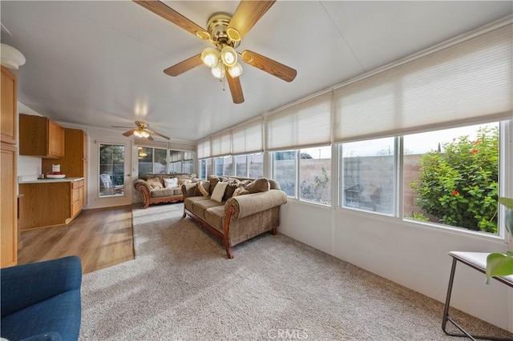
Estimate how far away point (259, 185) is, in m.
2.69
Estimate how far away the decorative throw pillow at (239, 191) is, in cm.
283.2
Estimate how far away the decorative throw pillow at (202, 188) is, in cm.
379.3
